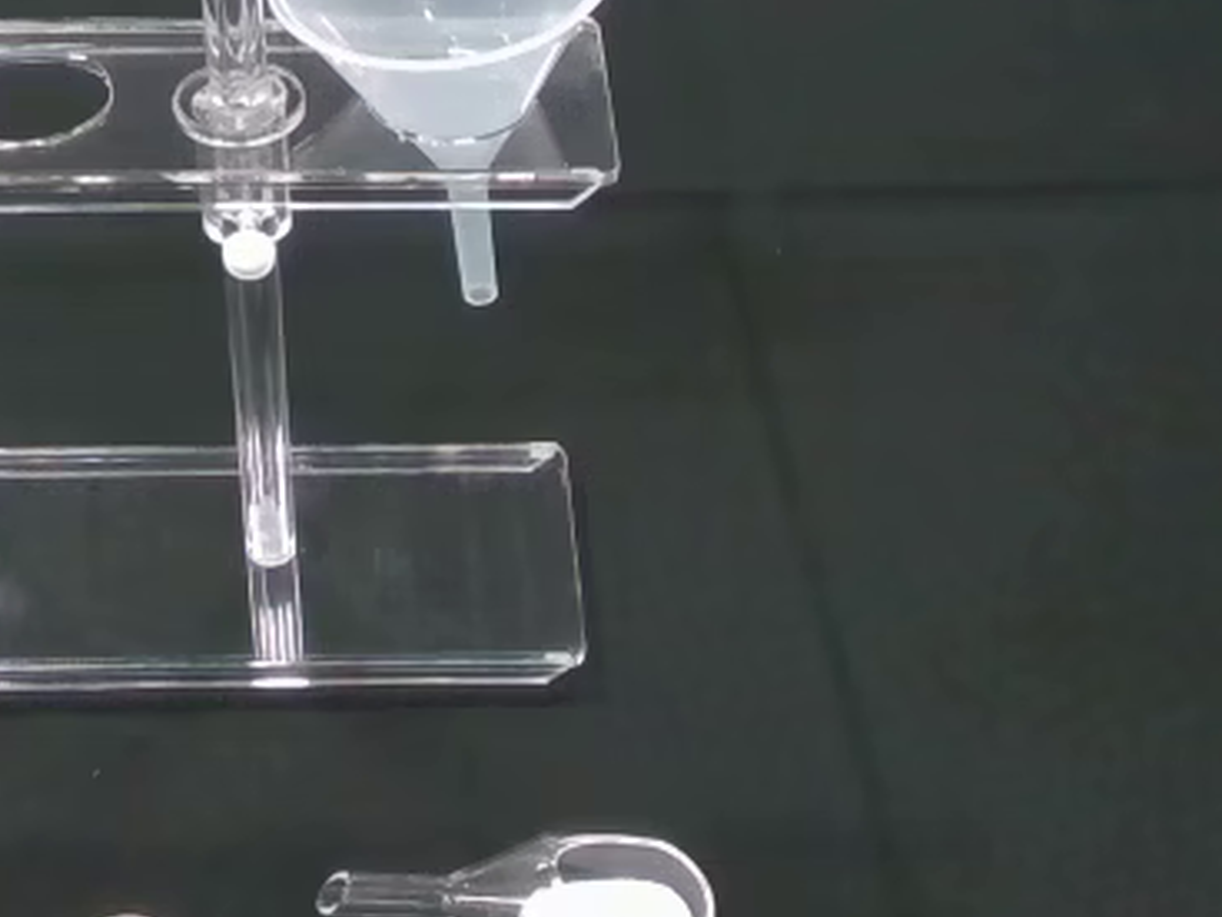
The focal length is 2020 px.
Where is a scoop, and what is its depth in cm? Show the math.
Pixel: (556, 912)
Edges: (320, 892), (715, 907)
Apparent size = √((715 − 320)² + (907 − 892)²) = 395 px
Actual size ≈ 10.8 cm
Distance from the camera = focal length × actual size ÷ apparent size = 2020 × 10.8 ÷ 395 = 55.2 cm
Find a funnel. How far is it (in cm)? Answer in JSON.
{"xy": [443, 18], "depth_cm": 55.3}
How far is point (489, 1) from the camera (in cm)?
55.0
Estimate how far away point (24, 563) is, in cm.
65.9
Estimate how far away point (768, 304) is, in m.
0.76
